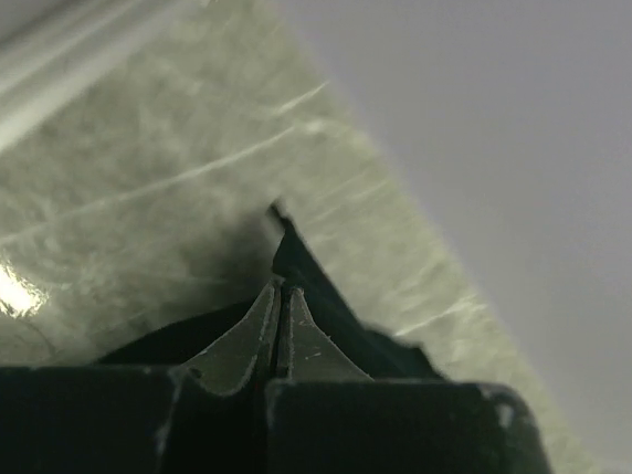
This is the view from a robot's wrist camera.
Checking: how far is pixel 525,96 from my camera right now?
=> 0.34 meters
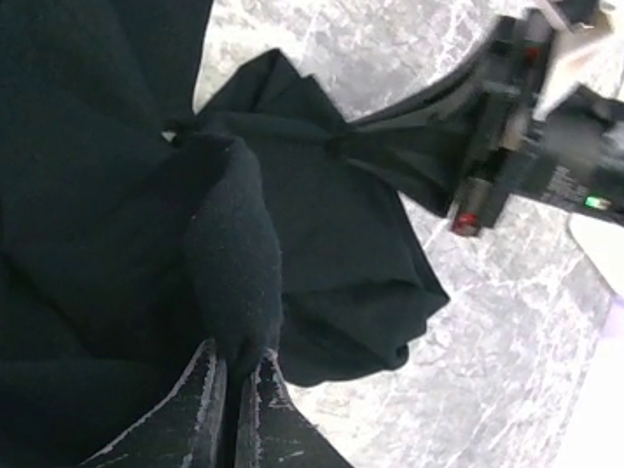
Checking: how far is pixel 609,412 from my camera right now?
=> 0.87 meters
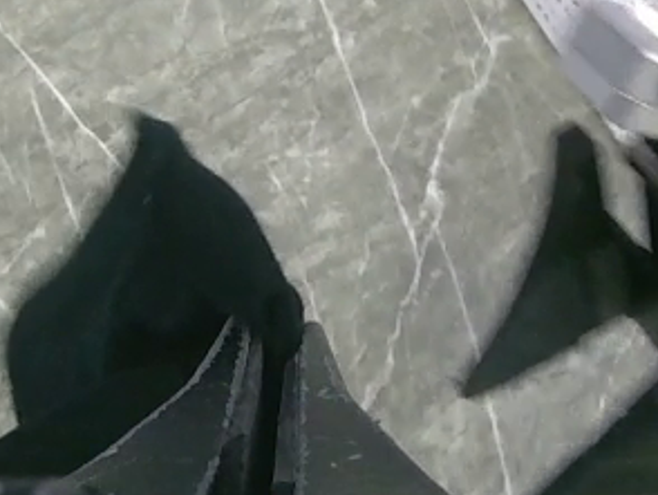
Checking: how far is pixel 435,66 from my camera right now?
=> 0.61 meters
